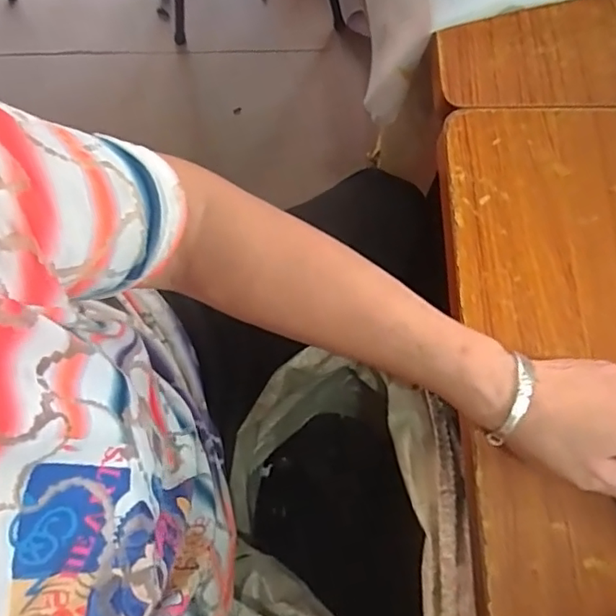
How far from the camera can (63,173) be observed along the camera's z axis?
24.9 centimetres

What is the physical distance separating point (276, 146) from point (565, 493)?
0.881 meters

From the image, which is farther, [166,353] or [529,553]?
[166,353]

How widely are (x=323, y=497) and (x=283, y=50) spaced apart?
877mm

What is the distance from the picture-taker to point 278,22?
1.160m

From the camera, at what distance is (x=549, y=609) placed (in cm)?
39.0

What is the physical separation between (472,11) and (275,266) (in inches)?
12.79

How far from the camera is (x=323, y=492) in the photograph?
80.0 cm

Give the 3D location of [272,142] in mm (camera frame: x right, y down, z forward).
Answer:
(-74, -341, 1134)

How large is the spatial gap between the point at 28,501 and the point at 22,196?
0.127m

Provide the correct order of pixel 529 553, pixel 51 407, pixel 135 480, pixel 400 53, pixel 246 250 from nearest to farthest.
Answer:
1. pixel 51 407
2. pixel 135 480
3. pixel 246 250
4. pixel 529 553
5. pixel 400 53

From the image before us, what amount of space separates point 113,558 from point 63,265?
13.9 centimetres

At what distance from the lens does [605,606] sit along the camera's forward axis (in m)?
0.389

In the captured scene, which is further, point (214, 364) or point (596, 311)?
point (214, 364)

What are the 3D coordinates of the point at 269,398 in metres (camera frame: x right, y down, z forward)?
(-0.038, 0.082, 0.555)

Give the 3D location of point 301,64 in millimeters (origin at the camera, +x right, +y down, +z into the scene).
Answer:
(-16, -515, 1153)

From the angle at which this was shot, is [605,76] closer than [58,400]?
No

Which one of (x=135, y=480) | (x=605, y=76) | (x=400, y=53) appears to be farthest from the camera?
(x=400, y=53)

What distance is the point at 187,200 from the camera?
0.326 m

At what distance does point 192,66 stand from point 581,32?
0.859 meters

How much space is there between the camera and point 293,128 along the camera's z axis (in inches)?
44.01

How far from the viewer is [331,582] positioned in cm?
78.5

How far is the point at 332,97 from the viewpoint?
109.0 cm
